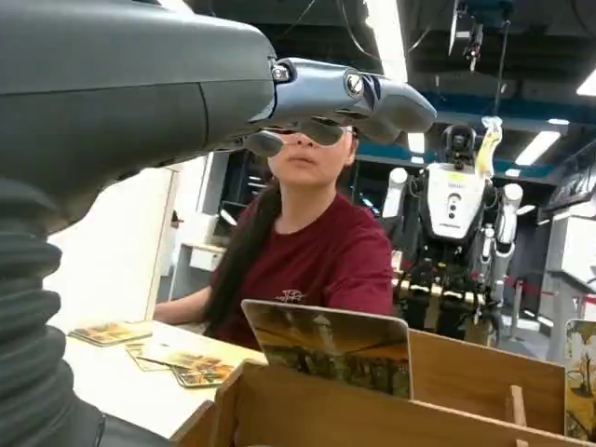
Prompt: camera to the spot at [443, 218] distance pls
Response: 181 centimetres.

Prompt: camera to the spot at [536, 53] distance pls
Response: 274 centimetres.

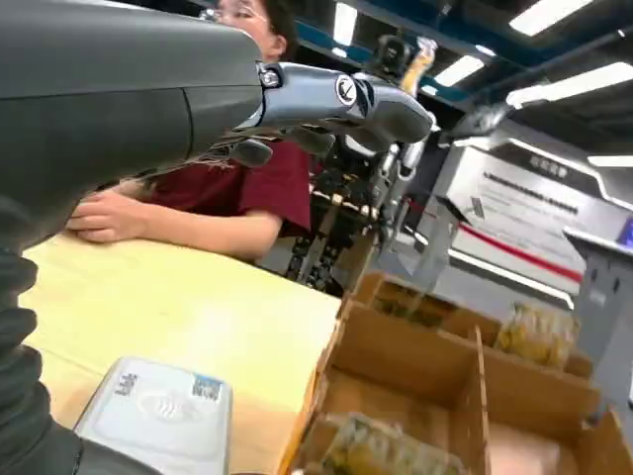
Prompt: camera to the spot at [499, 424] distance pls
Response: 31 centimetres.

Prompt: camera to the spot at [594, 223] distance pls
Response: 555 centimetres.

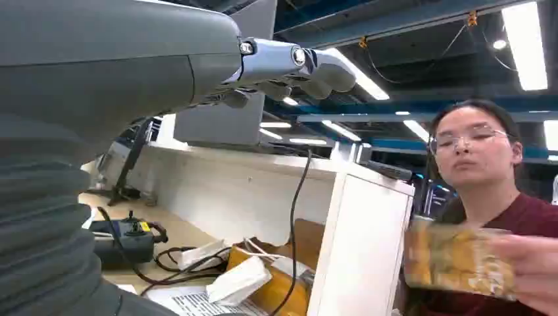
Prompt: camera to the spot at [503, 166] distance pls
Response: 54 centimetres.

